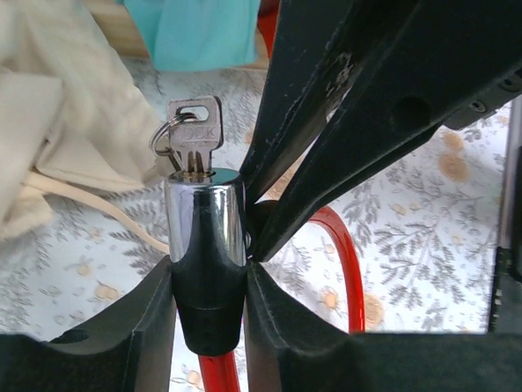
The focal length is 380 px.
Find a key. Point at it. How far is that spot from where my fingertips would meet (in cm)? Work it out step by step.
Where the fingertips would meet: at (212, 263), depth ≈ 14.9 cm
Key: at (195, 136), depth ≈ 11.6 cm
Ahead = object depth - fingertip depth = 11.6 - 14.9 = -3.3 cm
Right of the fingertips ≈ -0.4 cm
Down from the fingertips ≈ -4.3 cm
Distance = √(ahead² + right² + down²) = √((-3.3)² + (-0.4)² + (-4.3)²) = 5.4 cm
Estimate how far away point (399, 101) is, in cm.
8.1
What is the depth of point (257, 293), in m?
0.104
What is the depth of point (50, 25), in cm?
33.2
